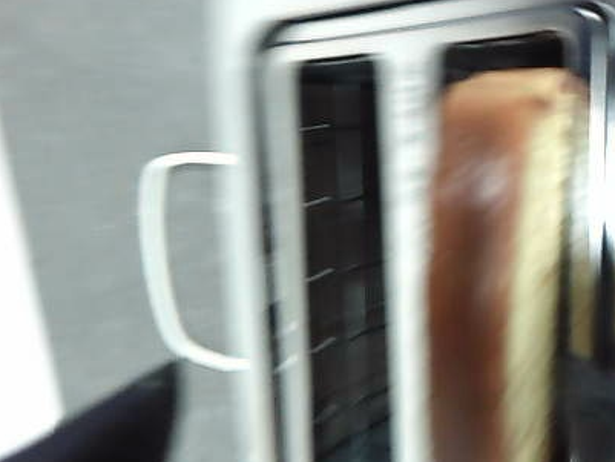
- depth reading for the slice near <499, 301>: 13.8 cm
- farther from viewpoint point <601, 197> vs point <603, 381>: point <601, 197>
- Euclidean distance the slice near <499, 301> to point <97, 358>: 58.1 cm
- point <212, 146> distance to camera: 51.7 cm
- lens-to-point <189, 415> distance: 58.5 cm
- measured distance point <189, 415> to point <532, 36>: 48.6 cm
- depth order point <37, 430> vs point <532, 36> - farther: point <37, 430>
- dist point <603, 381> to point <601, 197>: 6.3 cm
